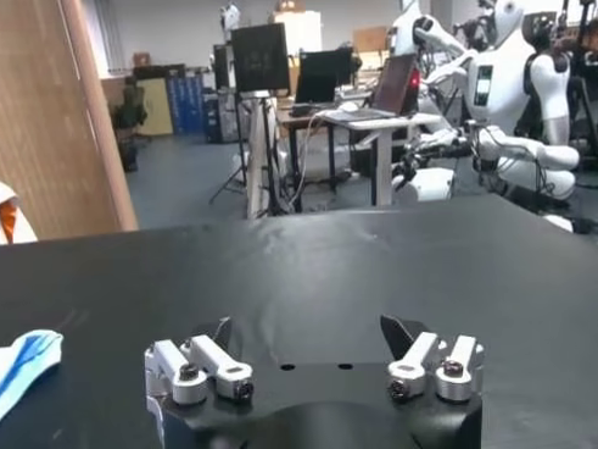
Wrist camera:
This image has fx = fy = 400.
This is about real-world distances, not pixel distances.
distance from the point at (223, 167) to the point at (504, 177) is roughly 3.37 m
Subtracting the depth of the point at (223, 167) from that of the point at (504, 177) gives -2.84 m.
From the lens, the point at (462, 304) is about 0.40 m away.
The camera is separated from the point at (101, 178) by 1.93 m.
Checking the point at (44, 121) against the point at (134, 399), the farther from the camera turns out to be the point at (44, 121).
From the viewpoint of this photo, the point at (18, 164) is 1.71 m away.
